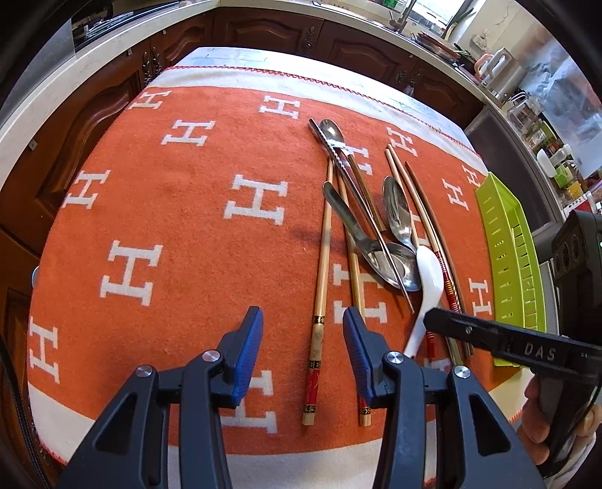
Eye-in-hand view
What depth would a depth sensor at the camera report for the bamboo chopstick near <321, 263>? roughly 16.9 centimeters
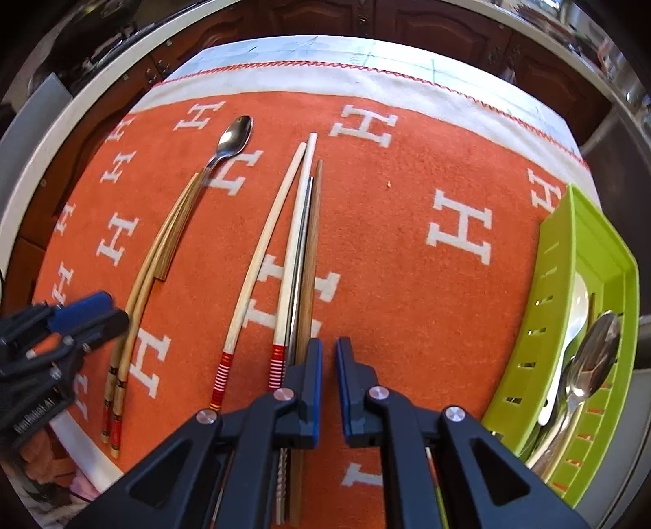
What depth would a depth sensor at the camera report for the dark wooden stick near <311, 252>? roughly 14.0 centimeters
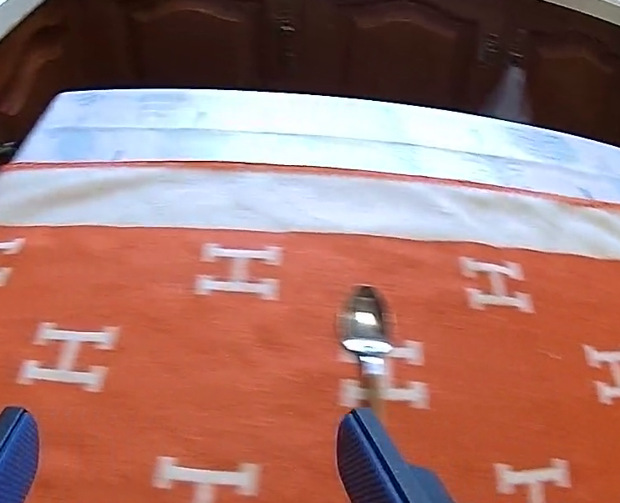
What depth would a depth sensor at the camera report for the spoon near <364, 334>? roughly 28.6 centimeters
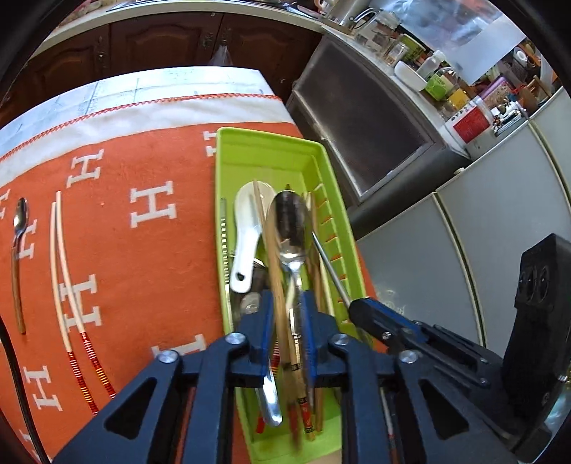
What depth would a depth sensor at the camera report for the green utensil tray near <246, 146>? roughly 20.9 centimeters
